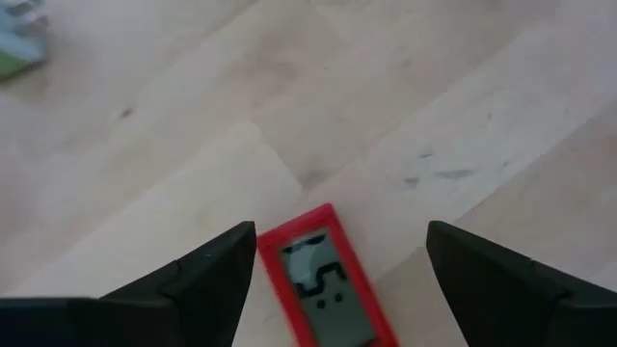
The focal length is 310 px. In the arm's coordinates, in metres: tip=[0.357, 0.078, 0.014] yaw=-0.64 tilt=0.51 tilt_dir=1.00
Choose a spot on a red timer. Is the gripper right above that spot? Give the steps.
Red timer: at (318, 278)
Going straight down, the gripper lands at: (338, 230)
Error right in the picture ≈ -0.008 m
Error up in the picture ≈ -0.017 m
Picture right, in the arm's axes = (cos(yaw), sin(yaw)) = (cos(-0.64), sin(-0.64)) = (0.802, -0.597)
Picture up, in the arm's axes = (-sin(yaw), cos(yaw)) = (0.597, 0.802)
Move = error right × picture right + error up × picture up = -0.008 × (0.802, -0.597) + (-0.017) × (0.597, 0.802) = (-0.017, -0.009) m
Target = tip + move = (0.357, 0.078) + (-0.017, -0.009) = (0.340, 0.069) m
Length of the move = √((-0.017)² + (-0.009)²) = 0.019 m
Lined up (within 0.02 m)? 0.019 < 0.02, so yes
